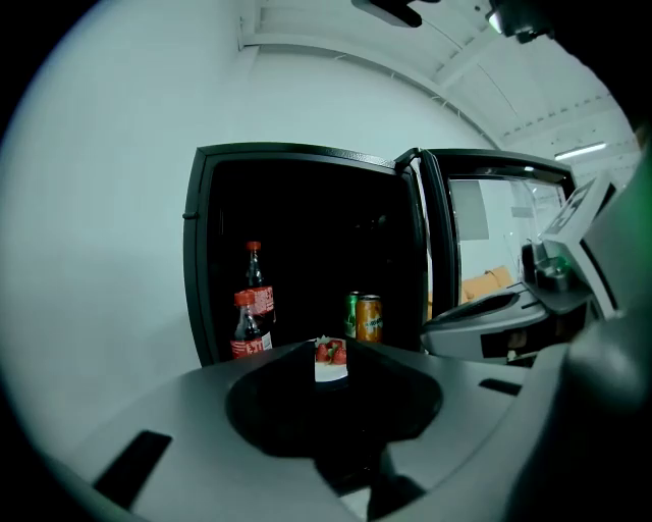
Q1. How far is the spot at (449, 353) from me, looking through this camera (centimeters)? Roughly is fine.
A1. 10

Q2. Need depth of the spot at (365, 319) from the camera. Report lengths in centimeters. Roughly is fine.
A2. 30

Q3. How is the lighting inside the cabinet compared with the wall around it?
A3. Much darker inside

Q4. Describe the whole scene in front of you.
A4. A black fridge-like cabinet stands open against a pale wall, with two red-capped bottles of dark drink on the left and a green can and an orange-gold can further right. In front is a small carton or packet with strawberries pictured on it, close to dark gripper parts. Part of a pale grey machine is visible on the right, below a white ceiling.

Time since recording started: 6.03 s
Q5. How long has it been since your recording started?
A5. 6.03 s

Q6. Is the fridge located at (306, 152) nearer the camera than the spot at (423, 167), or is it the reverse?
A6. fridge located at (306, 152)

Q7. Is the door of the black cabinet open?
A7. Yes, the door is swung open to the right.

